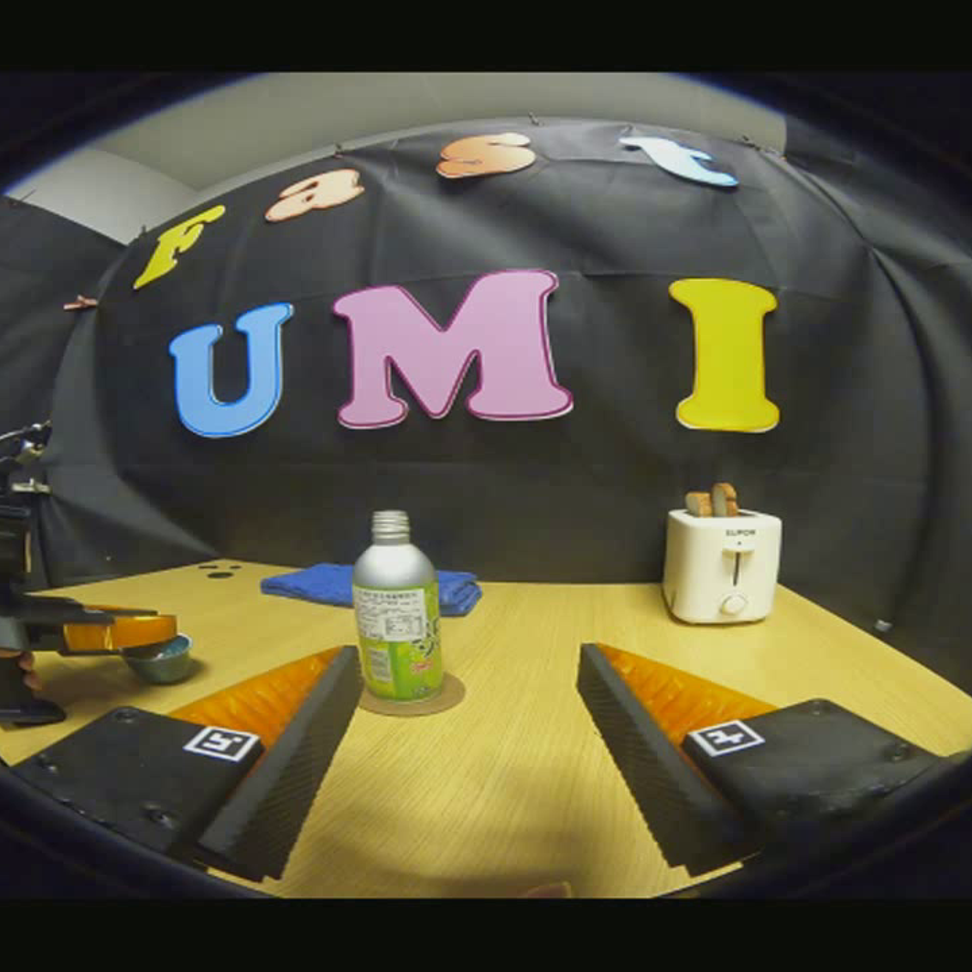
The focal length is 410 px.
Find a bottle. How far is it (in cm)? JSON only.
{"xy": [393, 569], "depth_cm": 28.4}
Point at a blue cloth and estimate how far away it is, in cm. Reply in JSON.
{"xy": [321, 585], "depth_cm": 59.3}
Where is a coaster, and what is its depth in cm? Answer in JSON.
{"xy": [447, 697], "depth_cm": 30.7}
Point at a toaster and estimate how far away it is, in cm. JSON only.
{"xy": [724, 548], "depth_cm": 38.8}
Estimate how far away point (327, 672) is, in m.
0.118
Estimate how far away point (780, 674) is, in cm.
25.7
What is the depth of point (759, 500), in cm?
51.7
